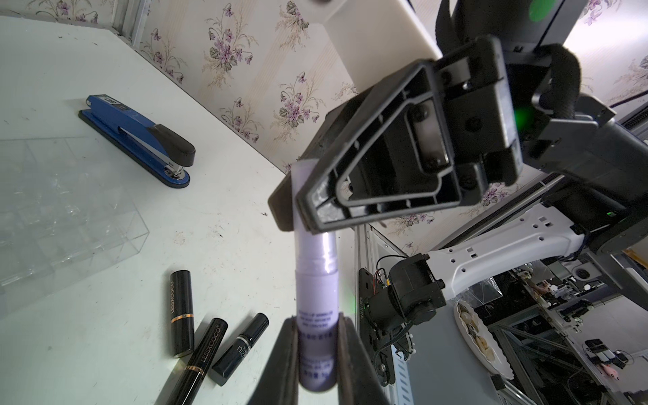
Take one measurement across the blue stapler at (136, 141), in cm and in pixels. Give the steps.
Actual size ≈ 5.6 cm
Opposite edges: (128, 154), (151, 121)
Size in pixels = √((151 − 128)² + (154 − 121)²) = 40 px
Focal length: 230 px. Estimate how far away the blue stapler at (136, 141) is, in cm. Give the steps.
Depth = focal length × actual size / size in pixels = 230 × 5.6 / 40 = 32.2 cm
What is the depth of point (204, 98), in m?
0.619
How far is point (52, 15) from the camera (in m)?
0.425
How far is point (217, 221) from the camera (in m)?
0.354
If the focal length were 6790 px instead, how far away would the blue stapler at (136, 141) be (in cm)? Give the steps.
Depth = focal length × actual size / size in pixels = 6790 × 5.6 / 40 = 950.6 cm
